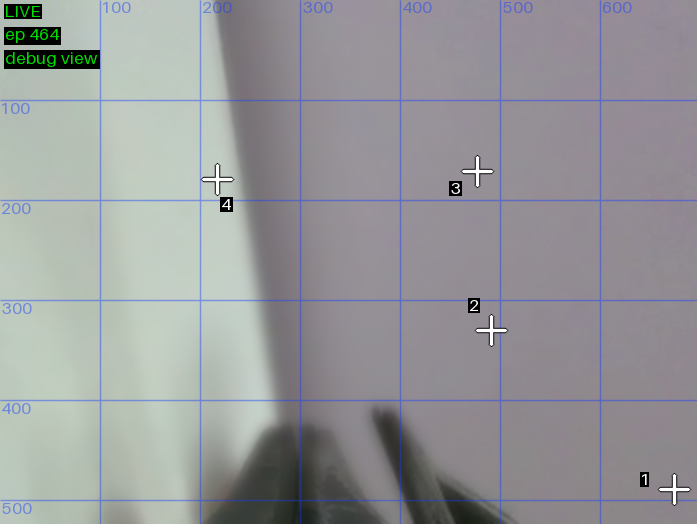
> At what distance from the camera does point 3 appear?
~873 mm
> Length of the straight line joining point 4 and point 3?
~236 mm
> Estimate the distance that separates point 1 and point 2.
~225 mm
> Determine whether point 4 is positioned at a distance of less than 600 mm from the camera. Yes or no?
No
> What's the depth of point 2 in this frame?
~899 mm
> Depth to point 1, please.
~874 mm
